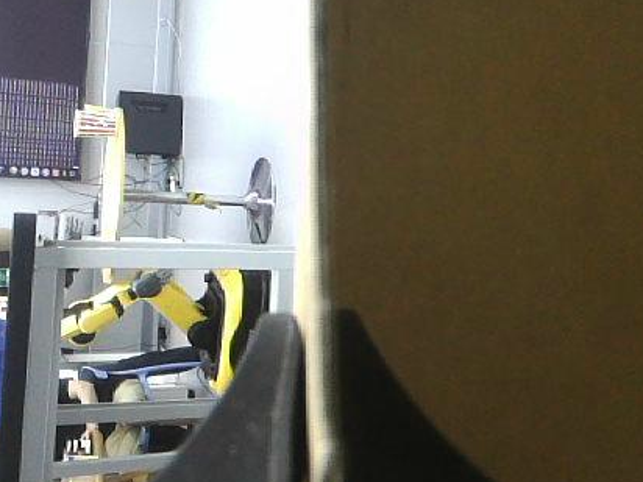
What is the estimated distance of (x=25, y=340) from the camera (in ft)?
5.27

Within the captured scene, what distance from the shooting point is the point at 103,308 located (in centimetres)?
345.4

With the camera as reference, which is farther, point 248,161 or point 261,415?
point 248,161

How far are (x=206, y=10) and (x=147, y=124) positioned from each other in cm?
102.2

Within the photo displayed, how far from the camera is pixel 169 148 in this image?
218.93 inches

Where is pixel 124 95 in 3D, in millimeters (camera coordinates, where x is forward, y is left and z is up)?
(5379, 1401, 1030)

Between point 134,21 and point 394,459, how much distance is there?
5.71 meters

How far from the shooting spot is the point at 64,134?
5198mm

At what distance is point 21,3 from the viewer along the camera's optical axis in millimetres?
5054

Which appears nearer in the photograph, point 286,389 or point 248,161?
point 286,389

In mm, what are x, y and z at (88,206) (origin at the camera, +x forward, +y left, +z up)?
(5295, 1608, 238)

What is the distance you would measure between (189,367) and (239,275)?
2.430ft

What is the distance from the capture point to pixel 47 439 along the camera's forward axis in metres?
1.67

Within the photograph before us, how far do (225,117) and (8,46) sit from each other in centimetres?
171.5

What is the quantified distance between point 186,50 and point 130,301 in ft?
7.91

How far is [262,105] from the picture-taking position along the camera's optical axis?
3.89 meters

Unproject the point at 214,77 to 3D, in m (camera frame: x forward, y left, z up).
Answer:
(4.711, 0.665, 1.019)

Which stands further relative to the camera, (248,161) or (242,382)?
(248,161)

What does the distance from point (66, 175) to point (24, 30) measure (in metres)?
1.02

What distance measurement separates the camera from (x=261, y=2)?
155.05 inches

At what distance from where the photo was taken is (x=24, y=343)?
1.61 m
